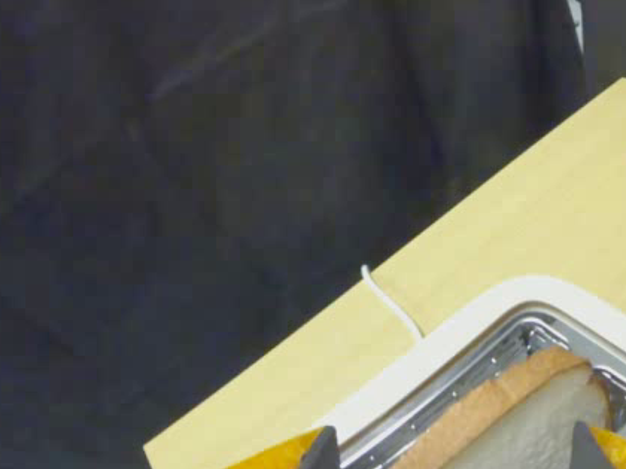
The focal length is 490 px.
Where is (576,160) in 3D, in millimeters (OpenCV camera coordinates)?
(284, -98, 476)

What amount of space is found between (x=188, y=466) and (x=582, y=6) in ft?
2.670

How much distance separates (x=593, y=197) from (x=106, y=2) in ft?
1.934

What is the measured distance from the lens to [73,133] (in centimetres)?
53.2

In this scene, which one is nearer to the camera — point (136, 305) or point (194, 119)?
point (194, 119)

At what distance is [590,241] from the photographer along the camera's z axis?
390 millimetres

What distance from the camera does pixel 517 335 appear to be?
0.630 feet

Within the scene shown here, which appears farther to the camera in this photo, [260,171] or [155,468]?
[260,171]

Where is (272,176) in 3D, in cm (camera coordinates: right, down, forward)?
(-5.7, -8.7, 65.0)

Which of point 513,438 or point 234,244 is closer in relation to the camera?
point 513,438

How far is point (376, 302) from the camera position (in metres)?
0.451

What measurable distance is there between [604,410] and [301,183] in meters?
0.559

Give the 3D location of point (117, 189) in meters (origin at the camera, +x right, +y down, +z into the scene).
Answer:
(-0.256, -0.064, 0.591)

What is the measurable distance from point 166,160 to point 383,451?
0.506 m

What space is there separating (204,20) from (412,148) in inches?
14.15

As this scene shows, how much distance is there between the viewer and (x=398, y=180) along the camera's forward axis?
71.0 centimetres

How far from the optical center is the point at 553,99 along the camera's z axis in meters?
0.697

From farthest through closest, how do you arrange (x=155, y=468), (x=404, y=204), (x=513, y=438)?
(x=404, y=204) → (x=155, y=468) → (x=513, y=438)

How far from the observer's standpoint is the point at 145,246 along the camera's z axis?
2.116 feet

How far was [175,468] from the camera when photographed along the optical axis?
0.409 m

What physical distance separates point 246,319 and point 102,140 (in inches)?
14.99

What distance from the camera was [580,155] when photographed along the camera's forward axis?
18.86 inches

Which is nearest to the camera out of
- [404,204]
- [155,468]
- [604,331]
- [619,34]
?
[604,331]
